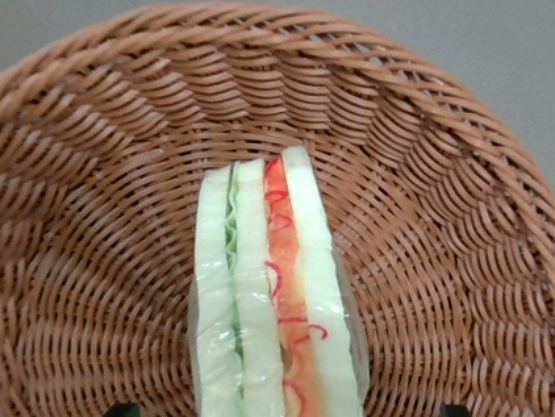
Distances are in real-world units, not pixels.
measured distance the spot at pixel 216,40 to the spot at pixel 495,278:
15.5 cm
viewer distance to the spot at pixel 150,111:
23.3 cm
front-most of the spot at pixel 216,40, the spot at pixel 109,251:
The spot at pixel 216,40
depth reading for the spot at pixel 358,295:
24.1 cm
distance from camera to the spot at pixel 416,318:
24.1 cm
